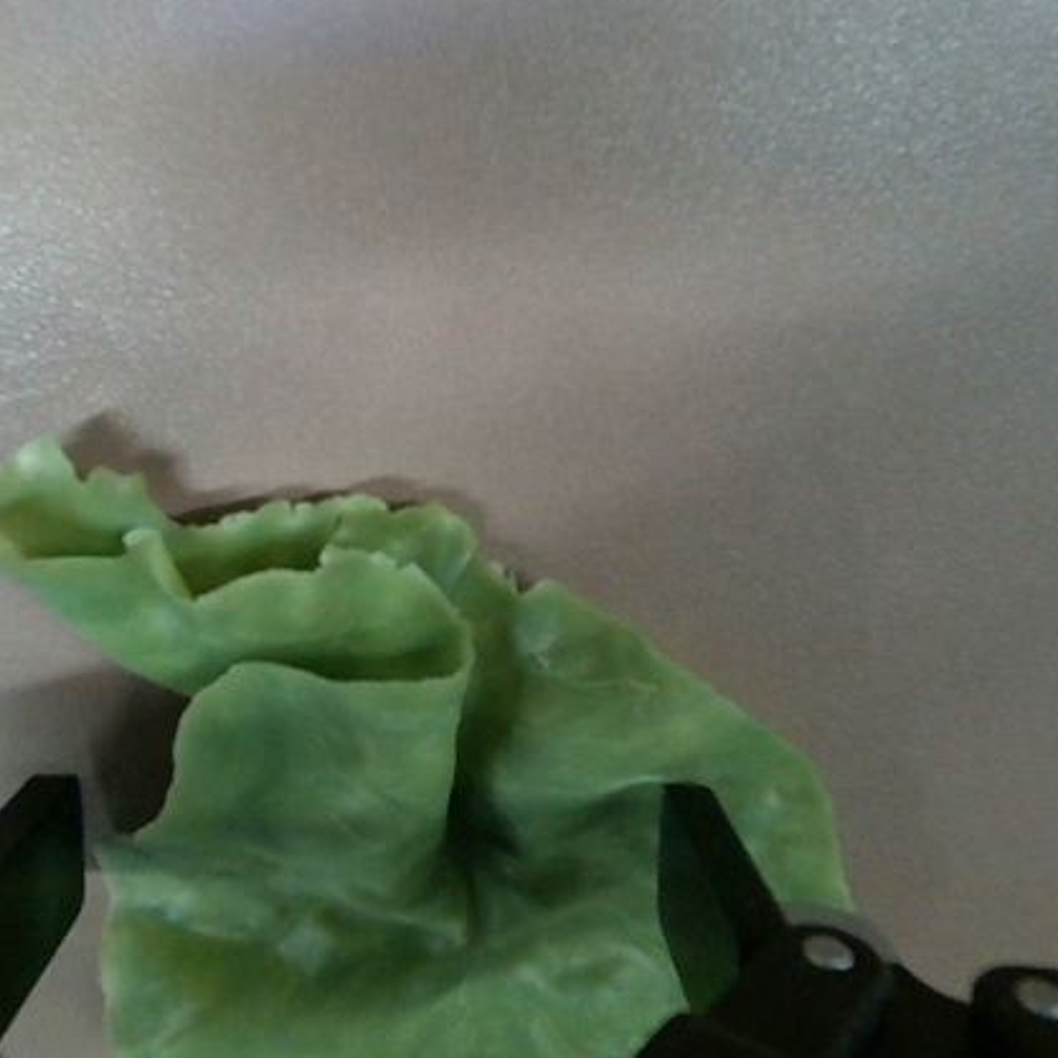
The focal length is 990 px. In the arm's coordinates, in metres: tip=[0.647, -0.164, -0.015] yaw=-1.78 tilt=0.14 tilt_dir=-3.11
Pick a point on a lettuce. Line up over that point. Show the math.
Lettuce: pixel (394, 856)
Where the gripper would land: (372, 831)
Offset right in the picture: about 0.004 m
Offset up in the picture: about 0.015 m (as if seen from straight overhead; perspective puts the point's pixel below the landing spot)
Picture right, in the arm's axes = (cos(yaw), sin(yaw)) = (cos(-1.78), sin(-1.78)) = (-0.208, -0.978)
Picture up, in the arm's axes = (-sin(yaw), cos(yaw)) = (0.978, -0.208)
Move = offset right * picture right + offset up * picture up = 0.004 * (-0.208, -0.978) + 0.015 * (0.978, -0.208) = (0.014, -0.007) m
Target = tip + move = (0.647, -0.164) + (0.014, -0.007) = (0.661, -0.171) m
Distance to move = sqrt(0.014^2 + (-0.007)^2) = 0.016 m
Already lined up (within 0.02 m)? 0.016 < 0.02, so yes
